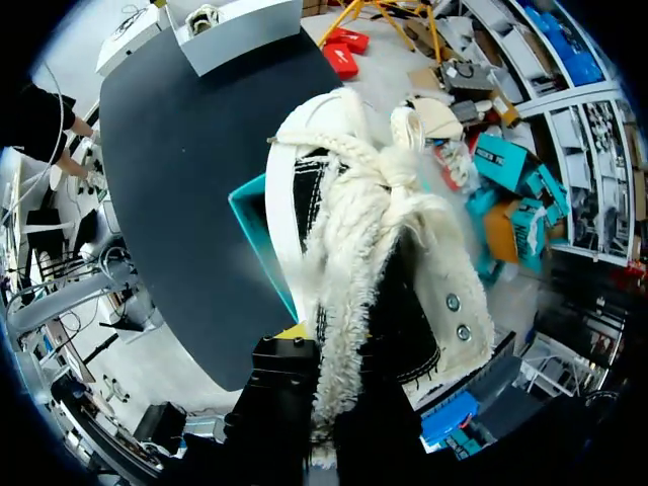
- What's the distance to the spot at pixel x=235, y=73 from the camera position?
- Approx. 371 mm
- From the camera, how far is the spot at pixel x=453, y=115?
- Approx. 1012 mm
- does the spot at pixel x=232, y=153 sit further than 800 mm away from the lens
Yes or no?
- No
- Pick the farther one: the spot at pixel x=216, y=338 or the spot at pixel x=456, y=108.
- The spot at pixel x=456, y=108
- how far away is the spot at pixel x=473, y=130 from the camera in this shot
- Approx. 1137 mm
